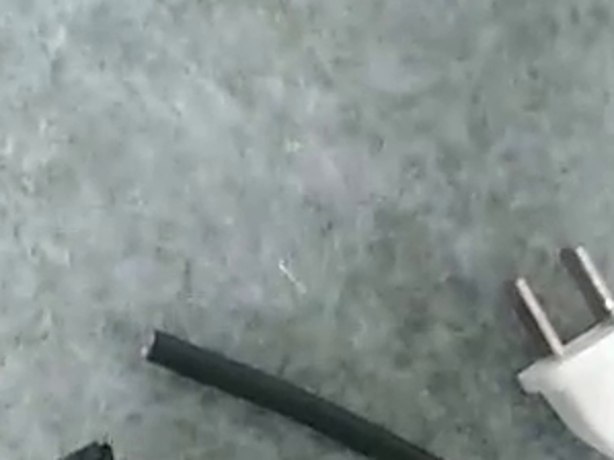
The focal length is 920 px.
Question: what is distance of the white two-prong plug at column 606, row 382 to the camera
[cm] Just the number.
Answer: 16.0

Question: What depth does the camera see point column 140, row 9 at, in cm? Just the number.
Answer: 16.8

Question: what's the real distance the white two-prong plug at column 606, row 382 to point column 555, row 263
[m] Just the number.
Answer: 0.025

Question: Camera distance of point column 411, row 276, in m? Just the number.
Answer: 0.169

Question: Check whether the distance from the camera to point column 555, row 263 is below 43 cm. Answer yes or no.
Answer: Yes

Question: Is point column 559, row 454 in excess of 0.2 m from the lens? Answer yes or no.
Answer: No

